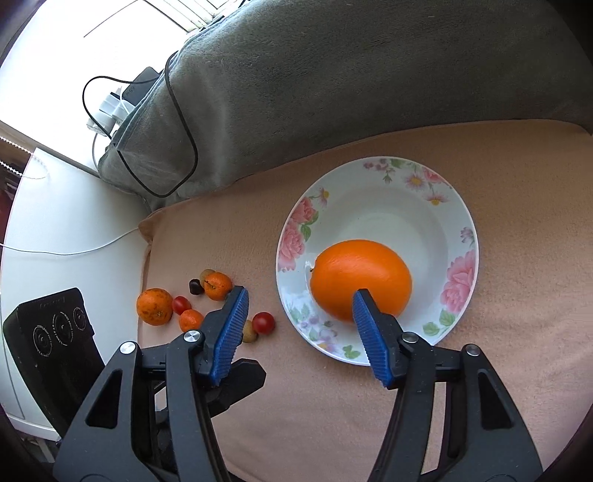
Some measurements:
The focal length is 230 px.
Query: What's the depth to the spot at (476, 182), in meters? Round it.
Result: 0.16 meters
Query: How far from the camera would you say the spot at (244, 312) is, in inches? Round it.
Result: 4 inches
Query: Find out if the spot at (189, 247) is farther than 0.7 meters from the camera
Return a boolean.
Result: false
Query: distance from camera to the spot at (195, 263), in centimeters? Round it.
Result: 35 centimeters
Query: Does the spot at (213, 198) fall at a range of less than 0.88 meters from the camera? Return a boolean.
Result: true
